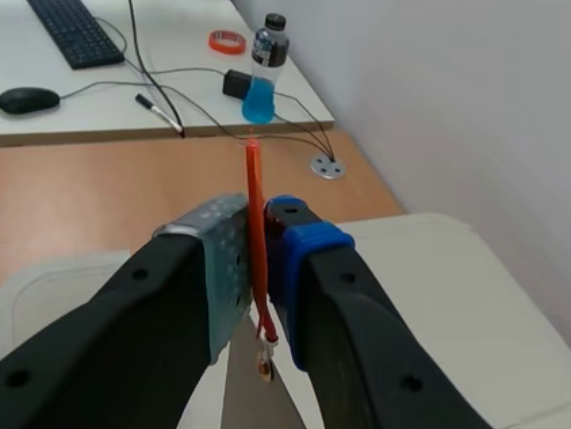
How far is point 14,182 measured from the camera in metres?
0.867

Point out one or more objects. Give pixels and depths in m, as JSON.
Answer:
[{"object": "thin orange handle", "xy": [255, 221], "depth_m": 0.121}, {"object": "keyboard", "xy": [71, 22], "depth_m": 1.220}, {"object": "mouse", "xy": [30, 100], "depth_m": 0.982}]

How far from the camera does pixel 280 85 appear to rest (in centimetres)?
123.1

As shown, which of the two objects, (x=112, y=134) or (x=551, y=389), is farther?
(x=112, y=134)

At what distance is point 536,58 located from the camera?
0.702m

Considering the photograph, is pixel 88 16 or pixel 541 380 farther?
pixel 88 16

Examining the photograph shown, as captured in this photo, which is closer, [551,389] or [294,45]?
[551,389]

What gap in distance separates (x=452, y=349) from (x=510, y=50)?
1.500 feet

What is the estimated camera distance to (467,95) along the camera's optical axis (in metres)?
0.825

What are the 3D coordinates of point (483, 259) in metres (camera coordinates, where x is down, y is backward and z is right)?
(0.053, -0.623, 0.237)

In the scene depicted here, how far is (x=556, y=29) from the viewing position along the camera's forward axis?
0.666 metres

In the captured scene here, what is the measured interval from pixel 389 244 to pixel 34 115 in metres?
0.720

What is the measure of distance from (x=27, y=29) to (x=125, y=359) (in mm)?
1315

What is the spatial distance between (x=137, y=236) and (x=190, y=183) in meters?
0.154

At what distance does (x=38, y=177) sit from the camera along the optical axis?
2.906 feet

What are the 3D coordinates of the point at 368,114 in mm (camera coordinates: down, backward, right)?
(-208, -1089, 173)

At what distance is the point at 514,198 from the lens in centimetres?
76.6

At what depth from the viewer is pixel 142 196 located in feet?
2.955
